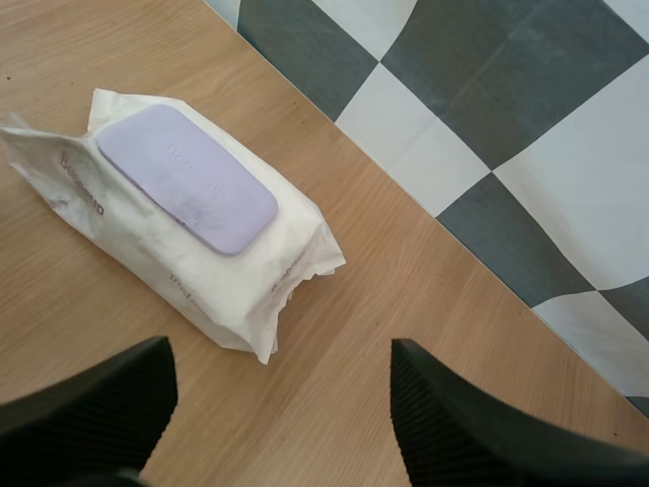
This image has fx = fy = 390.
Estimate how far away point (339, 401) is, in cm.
31.8
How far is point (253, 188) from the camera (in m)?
0.276
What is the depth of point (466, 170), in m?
0.402
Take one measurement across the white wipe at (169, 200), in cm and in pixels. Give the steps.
Actual span ~ 11.9 cm
Edge pixels: (120, 261), (225, 132)
Span in pixels = sqrt((225 - 120)**2 + (261 - 132)**2) = 166 px
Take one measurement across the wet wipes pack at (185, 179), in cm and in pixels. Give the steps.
Actual span ~ 11.9 cm
Edge pixels: (120, 261), (224, 131)
Span in pixels = sqrt((224 - 120)**2 + (261 - 131)**2) = 166 px
